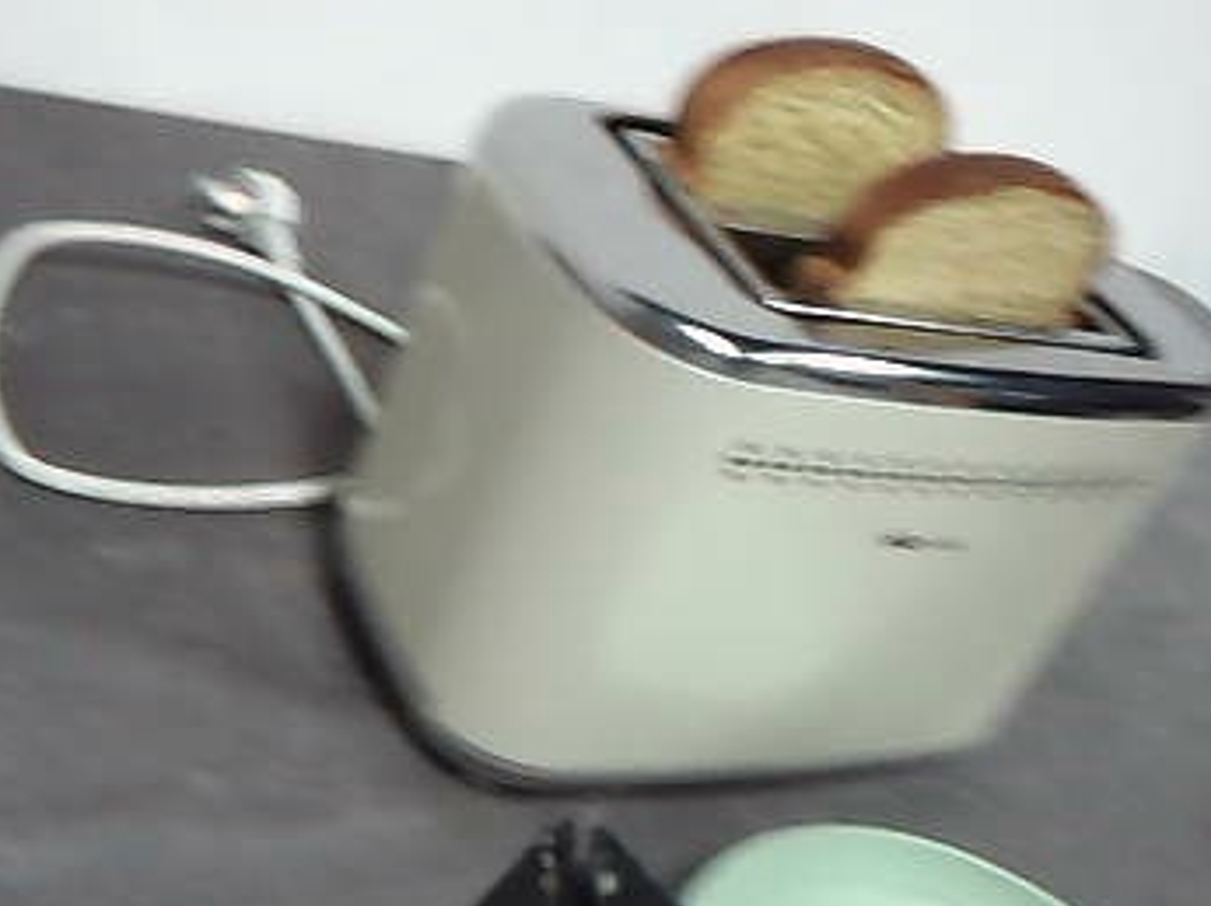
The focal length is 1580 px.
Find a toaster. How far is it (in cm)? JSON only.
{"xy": [677, 522], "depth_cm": 43.4}
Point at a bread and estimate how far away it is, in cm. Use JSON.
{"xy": [785, 124], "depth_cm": 48.6}
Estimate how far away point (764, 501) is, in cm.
43.7
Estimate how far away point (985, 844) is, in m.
0.580
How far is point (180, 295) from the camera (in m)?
0.683
